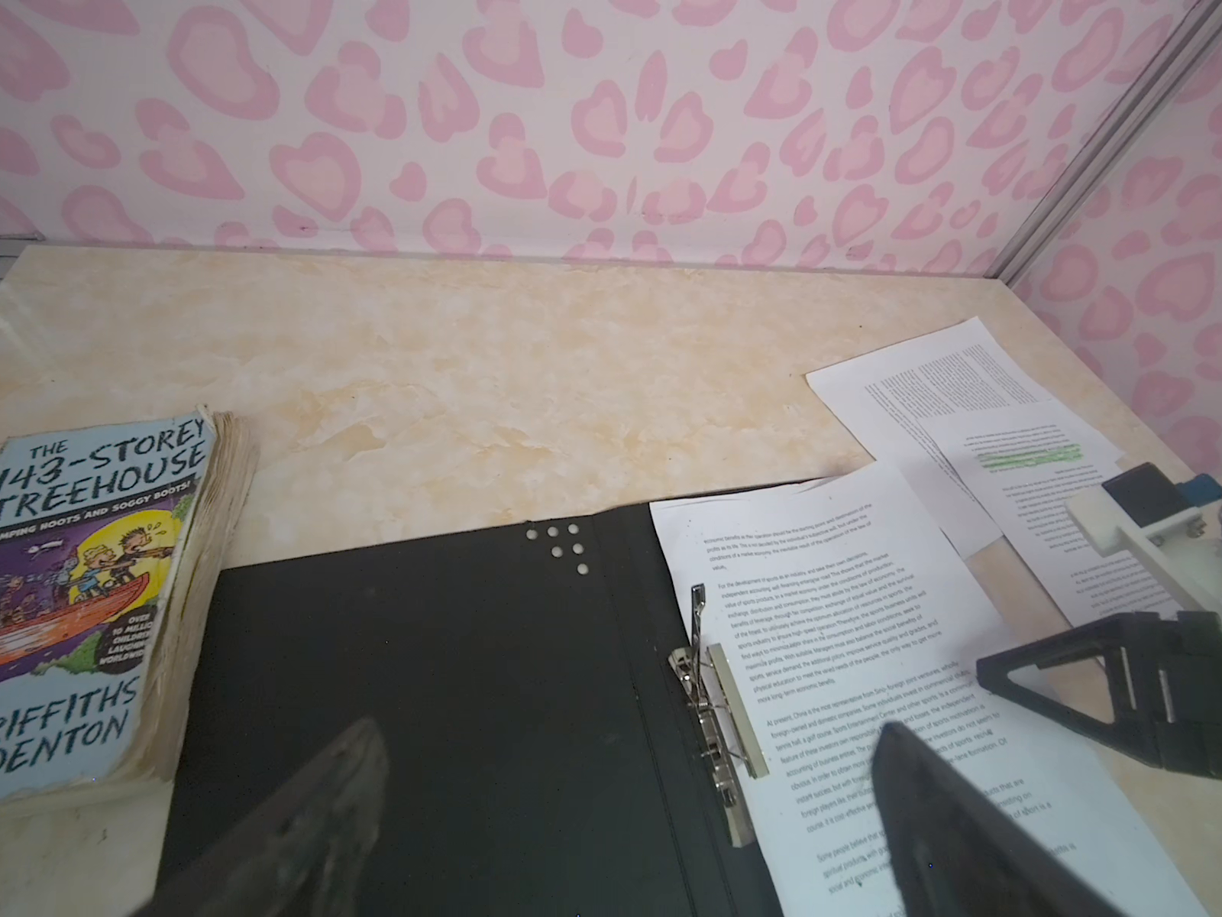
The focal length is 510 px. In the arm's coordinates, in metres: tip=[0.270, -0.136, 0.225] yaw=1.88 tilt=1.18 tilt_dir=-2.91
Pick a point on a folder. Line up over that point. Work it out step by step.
Folder: at (507, 644)
Where the gripper would land: (534, 862)
Offset right in the picture ≈ -0.028 m
Offset up in the picture ≈ 0.099 m
Picture right, in the arm's axes = (cos(yaw), sin(yaw)) = (cos(1.88), sin(1.88)) = (-0.304, 0.953)
Picture up, in the arm's axes = (-sin(yaw), cos(yaw)) = (-0.953, -0.304)
Move = offset right × picture right + offset up × picture up = -0.028 × (-0.304, 0.953) + 0.099 × (-0.953, -0.304) = (-0.086, -0.057) m
Target = tip + move = (0.270, -0.136) + (-0.086, -0.057) = (0.184, -0.193) m
Distance to move = √((-0.086)² + (-0.057)²) = 0.103 m
Lined up before the move (within 0.02 m)? 0.103 ≥ 0.02, so no
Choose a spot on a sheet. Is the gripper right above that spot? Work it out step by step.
Sheet: at (853, 622)
Where the gripper would land: (534, 862)
Offset right in the picture ≈ 0.209 m
Offset up in the picture ≈ 0.128 m
Picture right, in the arm's axes = (cos(yaw), sin(yaw)) = (cos(1.88), sin(1.88)) = (-0.304, 0.953)
Picture up, in the arm's axes = (-sin(yaw), cos(yaw)) = (-0.953, -0.304)
Move = offset right × picture right + offset up × picture up = 0.209 × (-0.304, 0.953) + 0.128 × (-0.953, -0.304) = (-0.186, 0.160) m
Target = tip + move = (0.270, -0.136) + (-0.186, 0.160) = (0.084, 0.024) m
Distance to move = √((-0.186)² + 0.160²) = 0.245 m
Lined up (within 0.02 m)? 0.245 ≥ 0.02, so no
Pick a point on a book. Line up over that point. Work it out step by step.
Book: at (59, 606)
Where the gripper would land: (534, 862)
Offset right in the picture ≈ -0.248 m
Offset up in the picture ≈ 0.093 m
Picture right, in the arm's axes = (cos(yaw), sin(yaw)) = (cos(1.88), sin(1.88)) = (-0.304, 0.953)
Picture up, in the arm's axes = (-sin(yaw), cos(yaw)) = (-0.953, -0.304)
Move = offset right × picture right + offset up × picture up = -0.248 × (-0.304, 0.953) + 0.093 × (-0.953, -0.304) = (-0.013, -0.265) m
Target = tip + move = (0.270, -0.136) + (-0.013, -0.265) = (0.257, -0.401) m
Distance to move = √((-0.013)² + (-0.265)²) = 0.265 m
Lined up before the move (within 0.02 m)? 0.265 ≥ 0.02, so no
